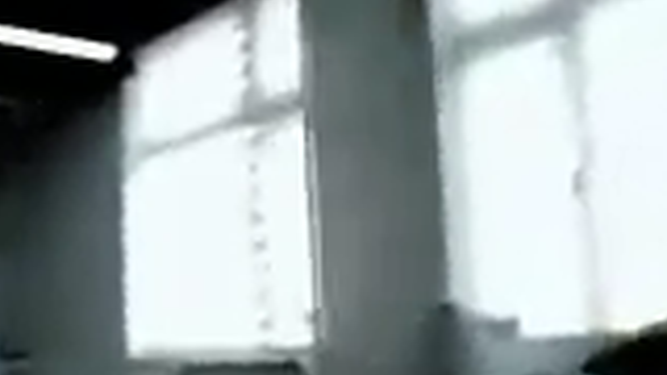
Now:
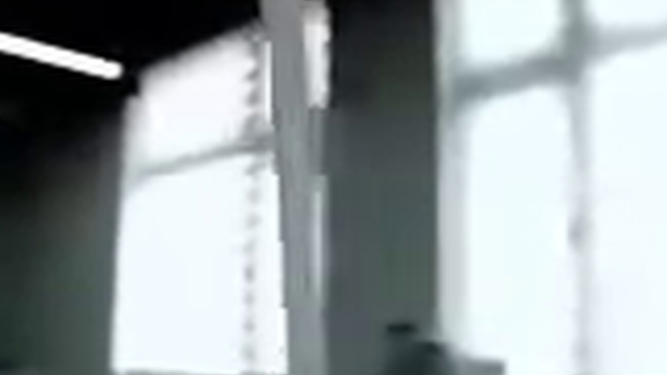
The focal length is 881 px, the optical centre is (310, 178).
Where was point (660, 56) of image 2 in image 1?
[654, 2]
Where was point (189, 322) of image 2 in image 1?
[201, 298]
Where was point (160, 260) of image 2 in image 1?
[167, 239]
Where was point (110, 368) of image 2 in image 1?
[125, 350]
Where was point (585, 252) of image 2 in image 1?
[589, 202]
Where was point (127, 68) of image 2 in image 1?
[121, 50]
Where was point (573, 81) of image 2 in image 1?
[567, 32]
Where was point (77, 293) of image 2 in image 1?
[86, 278]
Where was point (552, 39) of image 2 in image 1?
out of view
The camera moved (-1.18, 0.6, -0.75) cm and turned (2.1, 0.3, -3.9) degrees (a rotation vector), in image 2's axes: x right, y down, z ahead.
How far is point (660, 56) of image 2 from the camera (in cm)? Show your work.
Same point in image 1: (654, 2)
Lens distortion: too large to triangulate
Depth by eye ≈ 285.6 cm
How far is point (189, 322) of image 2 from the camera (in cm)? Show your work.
Same point in image 1: (201, 298)
Lens distortion: small
Without the rotation = (201, 298) rotated by (-2.1, -0.3, 3.9) degrees = (187, 323)
Shift in x = 187 - 189 = -2 px, too small to triangulate
Depth by eye ≈ 450.7 cm
